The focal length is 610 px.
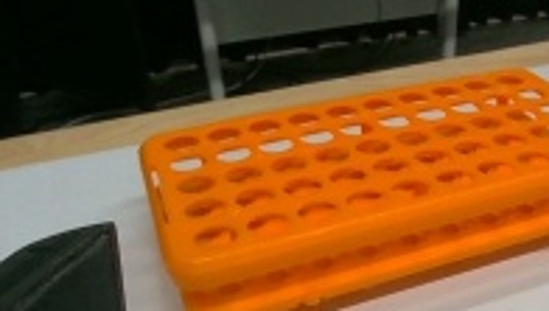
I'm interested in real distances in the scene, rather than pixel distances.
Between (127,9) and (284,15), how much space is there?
443 mm

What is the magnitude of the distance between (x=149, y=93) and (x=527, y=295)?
1.57 metres

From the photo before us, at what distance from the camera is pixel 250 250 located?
0.25m

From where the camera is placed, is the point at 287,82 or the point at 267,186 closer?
the point at 267,186

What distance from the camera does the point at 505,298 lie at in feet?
0.88

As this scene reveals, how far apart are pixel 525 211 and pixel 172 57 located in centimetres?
208.7

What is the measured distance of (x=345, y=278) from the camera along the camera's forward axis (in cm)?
26.6

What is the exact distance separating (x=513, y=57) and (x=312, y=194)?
1.305 ft

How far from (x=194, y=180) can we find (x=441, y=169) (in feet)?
0.39

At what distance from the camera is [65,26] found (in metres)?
1.81

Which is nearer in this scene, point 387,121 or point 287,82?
point 387,121

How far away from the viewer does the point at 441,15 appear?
1.91 metres

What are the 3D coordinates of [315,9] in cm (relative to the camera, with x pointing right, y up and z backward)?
(12.7, 42.5, -185.7)

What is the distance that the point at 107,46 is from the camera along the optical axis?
1.75 meters

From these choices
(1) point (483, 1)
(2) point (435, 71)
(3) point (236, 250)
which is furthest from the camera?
(1) point (483, 1)

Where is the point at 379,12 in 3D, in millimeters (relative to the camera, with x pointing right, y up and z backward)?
(330, 439, -1915)

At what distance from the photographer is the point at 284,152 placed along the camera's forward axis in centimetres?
31.8

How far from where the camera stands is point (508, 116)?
336 mm

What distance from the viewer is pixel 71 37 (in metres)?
1.82

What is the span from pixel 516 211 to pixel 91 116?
1869 mm

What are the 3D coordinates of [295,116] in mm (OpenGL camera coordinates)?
(13, 22, -354)

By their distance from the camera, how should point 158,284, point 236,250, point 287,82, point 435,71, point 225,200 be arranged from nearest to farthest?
point 236,250 → point 225,200 → point 158,284 → point 435,71 → point 287,82

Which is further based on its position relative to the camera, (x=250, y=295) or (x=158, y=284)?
(x=158, y=284)
